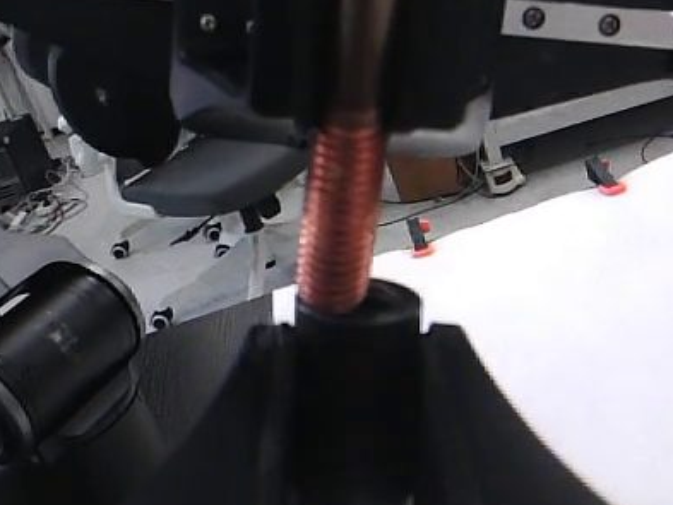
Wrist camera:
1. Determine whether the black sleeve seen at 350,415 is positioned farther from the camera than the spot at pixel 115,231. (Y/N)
N
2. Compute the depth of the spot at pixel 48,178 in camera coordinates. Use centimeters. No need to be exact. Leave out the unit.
432
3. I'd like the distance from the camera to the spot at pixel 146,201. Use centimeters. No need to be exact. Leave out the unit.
229
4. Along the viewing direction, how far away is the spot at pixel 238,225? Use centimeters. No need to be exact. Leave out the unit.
274
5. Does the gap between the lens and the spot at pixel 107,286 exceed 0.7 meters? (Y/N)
N
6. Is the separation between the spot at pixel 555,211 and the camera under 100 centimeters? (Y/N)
Y
